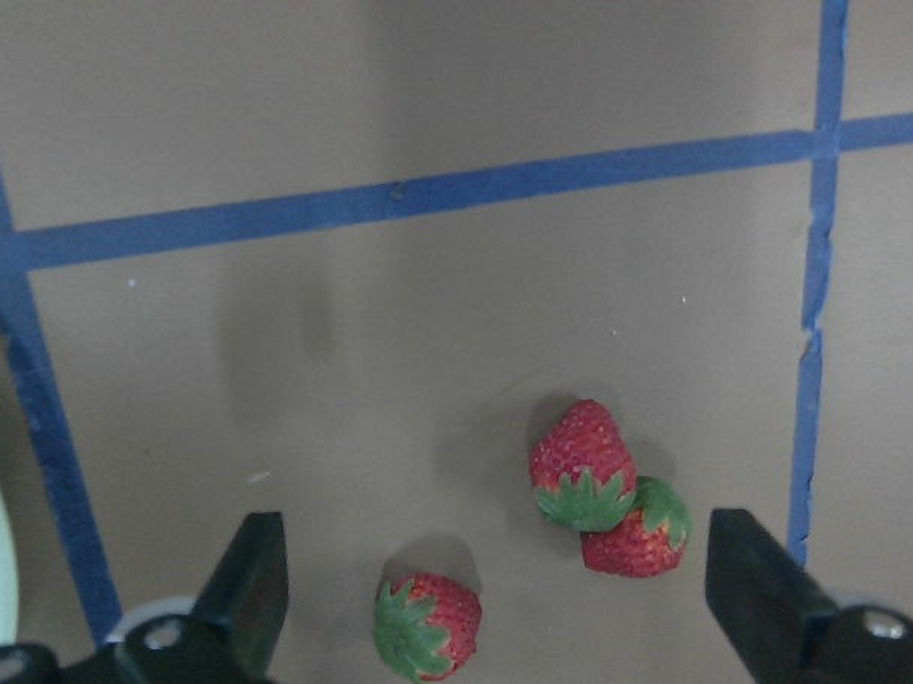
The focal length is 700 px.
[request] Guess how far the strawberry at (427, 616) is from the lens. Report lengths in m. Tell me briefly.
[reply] The camera is 0.204 metres from the strawberry at (427, 616).
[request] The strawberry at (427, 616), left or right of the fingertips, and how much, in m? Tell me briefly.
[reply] Just about 0.017 metres to the left.
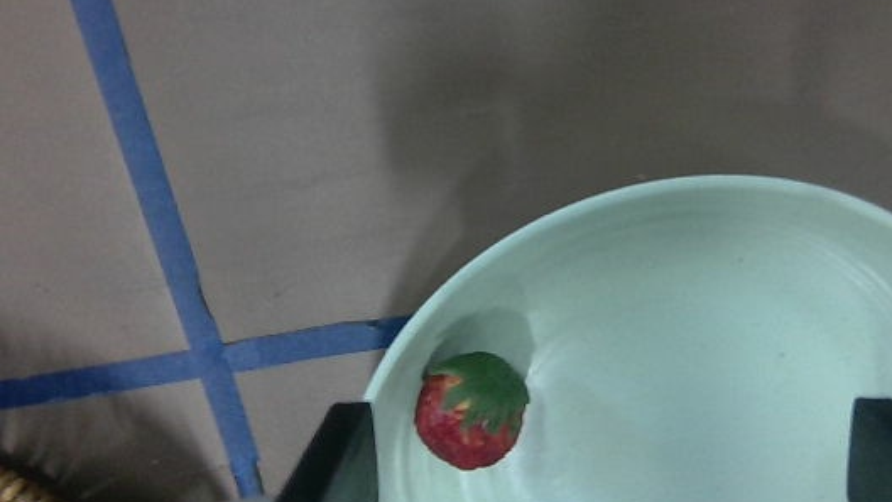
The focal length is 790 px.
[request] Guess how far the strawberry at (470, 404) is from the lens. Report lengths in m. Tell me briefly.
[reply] The camera is 0.212 metres from the strawberry at (470, 404).
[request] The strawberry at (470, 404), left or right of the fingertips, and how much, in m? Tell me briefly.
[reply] Just about 0.035 metres to the left.
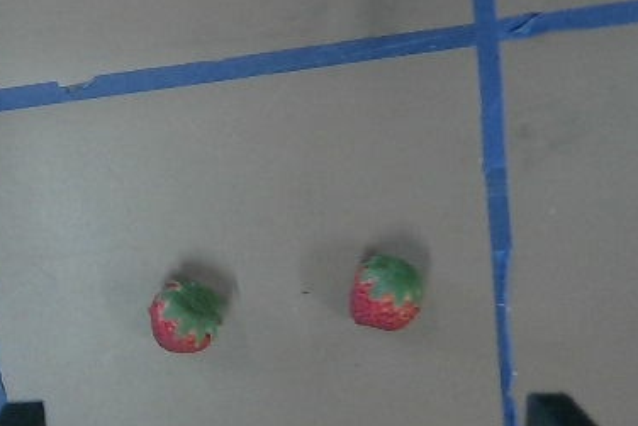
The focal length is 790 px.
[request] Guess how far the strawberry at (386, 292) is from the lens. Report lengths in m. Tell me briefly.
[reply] The camera is 0.338 metres from the strawberry at (386, 292).
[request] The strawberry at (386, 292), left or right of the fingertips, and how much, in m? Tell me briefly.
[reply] Just about 0.057 metres to the right.
